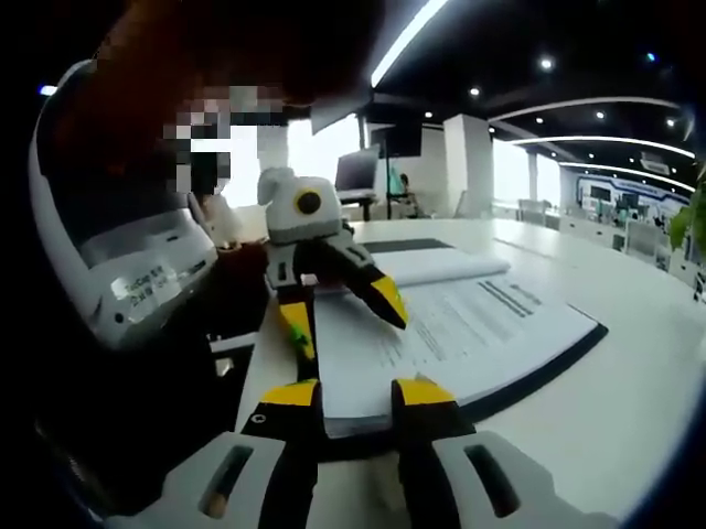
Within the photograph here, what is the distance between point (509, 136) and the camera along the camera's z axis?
4017 millimetres

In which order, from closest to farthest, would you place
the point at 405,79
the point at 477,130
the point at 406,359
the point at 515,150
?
the point at 406,359, the point at 405,79, the point at 477,130, the point at 515,150

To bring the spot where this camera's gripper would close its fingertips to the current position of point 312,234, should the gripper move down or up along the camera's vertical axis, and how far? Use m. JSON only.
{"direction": "up", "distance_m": 0.096}

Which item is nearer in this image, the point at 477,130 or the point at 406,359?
the point at 406,359

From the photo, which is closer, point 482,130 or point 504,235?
point 504,235

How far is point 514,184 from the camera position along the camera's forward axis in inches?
171.64

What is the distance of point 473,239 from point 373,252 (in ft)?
1.033

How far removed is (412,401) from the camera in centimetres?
9.4

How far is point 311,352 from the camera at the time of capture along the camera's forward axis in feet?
0.517

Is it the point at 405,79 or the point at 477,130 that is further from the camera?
the point at 477,130

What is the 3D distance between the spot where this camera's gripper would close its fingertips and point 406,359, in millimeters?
51

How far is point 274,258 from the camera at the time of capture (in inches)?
8.81

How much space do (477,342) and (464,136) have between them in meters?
4.855

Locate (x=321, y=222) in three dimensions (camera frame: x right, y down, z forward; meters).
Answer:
(-0.037, -0.053, 0.240)

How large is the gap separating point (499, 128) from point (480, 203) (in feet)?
7.014

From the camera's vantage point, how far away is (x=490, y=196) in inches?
161.87

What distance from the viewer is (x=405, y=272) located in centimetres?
33.8

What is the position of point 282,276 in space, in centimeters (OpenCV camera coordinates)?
(-7.0, 0.3, 21.2)

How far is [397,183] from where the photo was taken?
213.6 cm

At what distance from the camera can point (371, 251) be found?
493 millimetres

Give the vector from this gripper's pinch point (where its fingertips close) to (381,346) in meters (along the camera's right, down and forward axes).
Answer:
(0.009, 0.007, 0.060)

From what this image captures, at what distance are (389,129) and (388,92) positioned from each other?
219.6 centimetres

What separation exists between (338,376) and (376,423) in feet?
0.165

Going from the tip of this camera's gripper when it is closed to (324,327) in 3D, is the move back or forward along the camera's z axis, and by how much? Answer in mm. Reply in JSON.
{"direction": "forward", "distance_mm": 91}

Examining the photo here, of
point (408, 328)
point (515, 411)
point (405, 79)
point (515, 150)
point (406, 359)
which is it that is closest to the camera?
point (515, 411)

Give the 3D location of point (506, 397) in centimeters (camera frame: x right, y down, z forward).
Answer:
(10.0, 8.4, 11.6)

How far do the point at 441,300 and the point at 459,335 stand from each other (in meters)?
0.074
